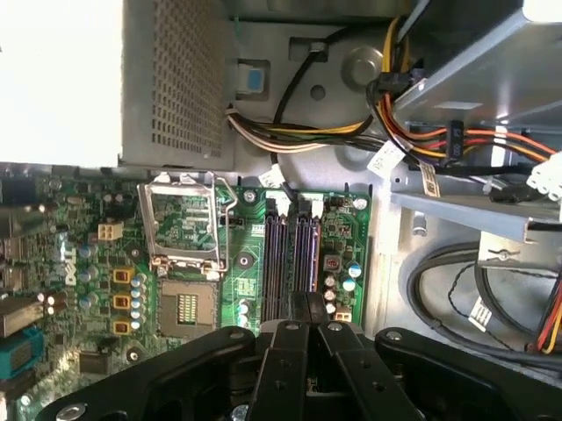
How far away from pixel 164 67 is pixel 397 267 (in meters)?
0.196

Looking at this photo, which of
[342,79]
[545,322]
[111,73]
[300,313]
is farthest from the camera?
[342,79]

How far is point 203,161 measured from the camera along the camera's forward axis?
0.160 meters

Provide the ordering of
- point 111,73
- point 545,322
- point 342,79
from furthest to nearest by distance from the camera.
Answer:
point 342,79, point 545,322, point 111,73

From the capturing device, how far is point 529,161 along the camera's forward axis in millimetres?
214

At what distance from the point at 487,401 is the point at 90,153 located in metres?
0.115

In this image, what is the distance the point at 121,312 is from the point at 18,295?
72 millimetres

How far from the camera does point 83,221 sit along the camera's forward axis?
0.232 metres

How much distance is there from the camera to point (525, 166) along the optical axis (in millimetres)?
212

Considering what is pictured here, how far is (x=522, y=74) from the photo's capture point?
112 millimetres

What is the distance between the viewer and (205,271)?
0.232m

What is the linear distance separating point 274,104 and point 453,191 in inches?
5.09

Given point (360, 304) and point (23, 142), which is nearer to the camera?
point (23, 142)

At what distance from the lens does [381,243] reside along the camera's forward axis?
0.232 metres

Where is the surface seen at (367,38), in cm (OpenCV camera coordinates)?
(5.5, -11.3, 22.1)

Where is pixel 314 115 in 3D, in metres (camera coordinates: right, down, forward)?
(0.022, -0.065, 0.227)

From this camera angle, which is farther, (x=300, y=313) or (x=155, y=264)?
(x=155, y=264)

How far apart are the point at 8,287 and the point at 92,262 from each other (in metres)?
0.059

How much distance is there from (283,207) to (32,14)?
14.9cm

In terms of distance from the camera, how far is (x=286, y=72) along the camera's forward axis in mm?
226

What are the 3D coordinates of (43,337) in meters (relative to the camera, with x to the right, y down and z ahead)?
(-0.170, 0.088, 0.245)

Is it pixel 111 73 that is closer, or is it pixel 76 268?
pixel 111 73

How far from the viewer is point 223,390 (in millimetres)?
108
